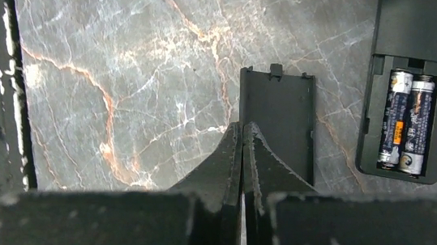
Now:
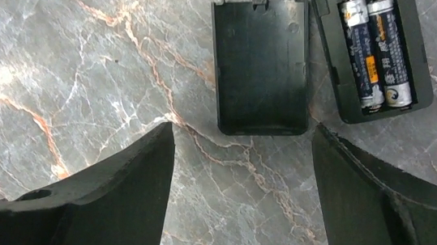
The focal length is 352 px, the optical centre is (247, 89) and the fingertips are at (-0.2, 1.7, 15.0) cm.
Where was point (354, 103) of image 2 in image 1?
[373, 155]
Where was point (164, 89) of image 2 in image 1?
[227, 104]
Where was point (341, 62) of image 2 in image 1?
[376, 117]
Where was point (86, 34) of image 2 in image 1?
[177, 40]
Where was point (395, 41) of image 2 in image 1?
[425, 118]
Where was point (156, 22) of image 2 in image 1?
[239, 48]
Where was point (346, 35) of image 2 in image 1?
[388, 97]
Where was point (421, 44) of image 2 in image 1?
out of view
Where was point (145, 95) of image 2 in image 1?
[208, 105]
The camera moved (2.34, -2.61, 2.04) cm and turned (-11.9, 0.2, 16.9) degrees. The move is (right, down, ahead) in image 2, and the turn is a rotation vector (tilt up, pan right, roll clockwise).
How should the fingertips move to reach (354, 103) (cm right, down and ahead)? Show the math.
In image 1: (373, 155)
Lens distortion: small
With the camera's turn undone = (373, 155) rotated by (11.9, -0.2, -16.9) degrees = (374, 43)
Shift in y = 43 − 103 = -60 px
Pixels from centre = 43 − 89 = -46 px
Depth = (focal length × move down − pixels from centre × move ahead) ÷ shift = (352 × (-2.61) − (-46) × 2.04) ÷ (-60) = (-918.72 − (-93.84)) ÷ (-60) = -824.88 ÷ (-60) = 13.7 cm
Right of the camera = (x − centre x) × depth ÷ focal length = (354 − 247) × 13.7 ÷ 352 = 4.2 cm
Down from the camera = (y − centre y) × depth ÷ focal length = (103 − 89) × 13.7 ÷ 352 = 0.5 cm
Offset = (right, down, depth) − fingertips = (4.2, 0.5, 13.7) − (-0.2, 1.7, 15.0) = (4.4, -1.2, -1.3) cm
Would the fingertips close on that exact spot? maybe
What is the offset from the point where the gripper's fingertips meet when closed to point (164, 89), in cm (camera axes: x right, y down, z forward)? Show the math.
In image 1: (227, 104)
Lens distortion: small
With the camera's turn undone = (227, 104) rotated by (11.9, -0.2, -16.9) degrees = (220, 37)
Shift in x = 220 − 164 = 56 px
Pixels from centre = 220 − 247 = -27 px
Depth = (focal length × move right − pixels from centre × move ahead) ÷ shift = (352 × 2.34 − (-27) × 2.04) ÷ 56 = (823.68 − (-55.08)) ÷ 56 = 878.76 ÷ 56 = 15.7 cm
Right of the camera = (x − centre x) × depth ÷ focal length = (164 − 247) × 15.7 ÷ 352 = -3.7 cm
Down from the camera = (y − centre y) × depth ÷ focal length = (89 − 89) × 15.7 ÷ 352 = 0.0 cm
Offset = (right, down, depth) − fingertips = (-3.7, 0.0, 15.7) − (-0.2, 1.7, 15.0) = (-3.5, -1.7, 0.7) cm
Would the fingertips close on that exact spot? no
